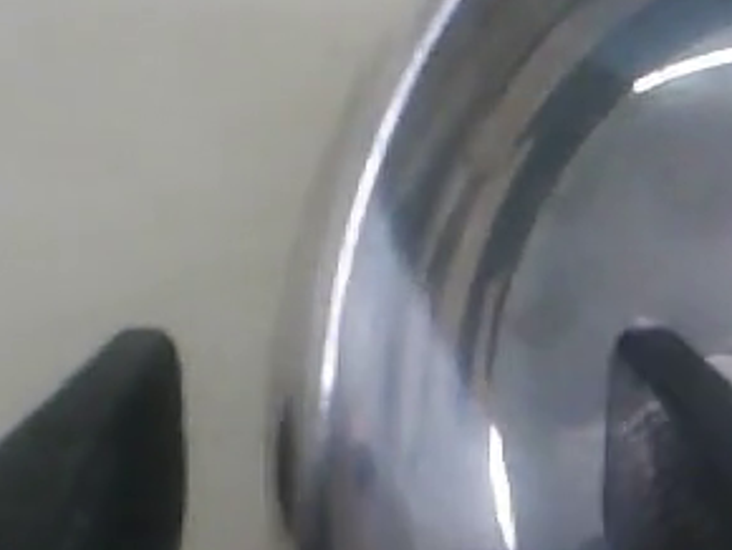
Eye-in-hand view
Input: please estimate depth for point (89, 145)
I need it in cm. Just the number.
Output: 16.3
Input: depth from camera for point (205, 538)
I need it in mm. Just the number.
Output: 163
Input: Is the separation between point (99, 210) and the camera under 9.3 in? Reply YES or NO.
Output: YES
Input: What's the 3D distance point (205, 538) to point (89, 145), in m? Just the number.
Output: 0.053
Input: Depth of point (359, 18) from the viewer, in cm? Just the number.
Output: 17.2
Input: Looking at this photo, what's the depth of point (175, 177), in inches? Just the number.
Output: 6.5
